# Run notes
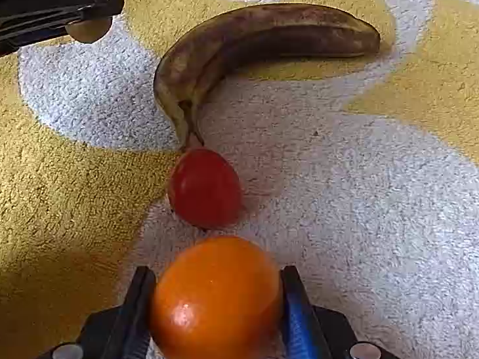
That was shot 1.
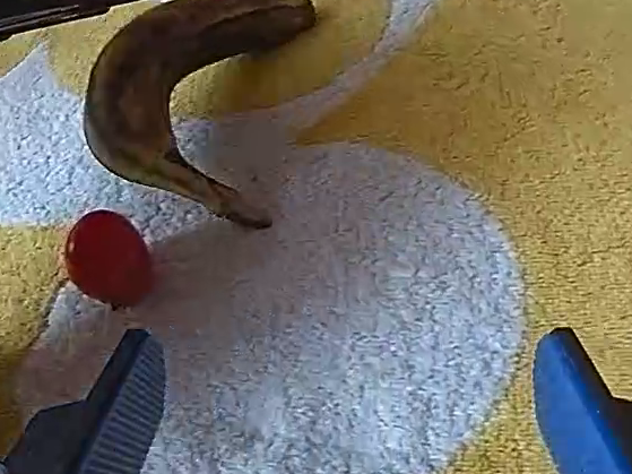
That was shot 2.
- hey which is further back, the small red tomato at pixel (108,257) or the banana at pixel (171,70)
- The banana.
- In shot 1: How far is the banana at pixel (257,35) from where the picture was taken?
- Approximately 19.5 cm.
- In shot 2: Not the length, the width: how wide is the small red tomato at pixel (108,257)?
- Approximately 3.1 cm.
